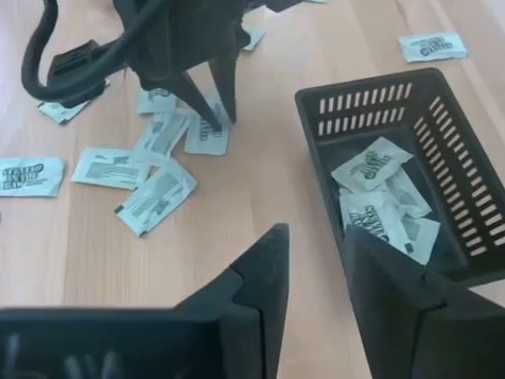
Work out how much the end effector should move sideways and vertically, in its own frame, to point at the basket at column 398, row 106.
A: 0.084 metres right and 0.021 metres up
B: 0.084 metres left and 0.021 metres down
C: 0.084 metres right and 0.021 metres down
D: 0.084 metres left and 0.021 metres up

A

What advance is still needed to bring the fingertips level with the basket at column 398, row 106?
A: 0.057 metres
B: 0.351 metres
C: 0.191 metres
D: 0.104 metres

C

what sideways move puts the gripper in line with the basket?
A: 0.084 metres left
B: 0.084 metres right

B

